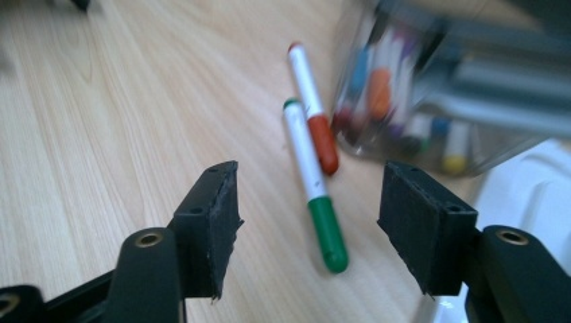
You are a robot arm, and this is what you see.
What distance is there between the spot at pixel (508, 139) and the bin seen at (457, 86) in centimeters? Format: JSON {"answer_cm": 9.2}
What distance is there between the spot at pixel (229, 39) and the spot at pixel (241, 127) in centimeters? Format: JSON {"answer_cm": 10.6}
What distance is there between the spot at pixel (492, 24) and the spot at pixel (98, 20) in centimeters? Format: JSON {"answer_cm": 31.9}
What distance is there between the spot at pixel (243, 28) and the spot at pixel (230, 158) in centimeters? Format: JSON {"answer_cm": 15.1}
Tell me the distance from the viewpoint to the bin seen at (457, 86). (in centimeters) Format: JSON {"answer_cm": 12.3}
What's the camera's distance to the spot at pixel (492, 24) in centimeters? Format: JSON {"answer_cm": 11.0}
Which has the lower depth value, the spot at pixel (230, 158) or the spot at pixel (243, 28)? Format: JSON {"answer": "spot at pixel (230, 158)"}
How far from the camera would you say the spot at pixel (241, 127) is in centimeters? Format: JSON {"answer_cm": 23.3}
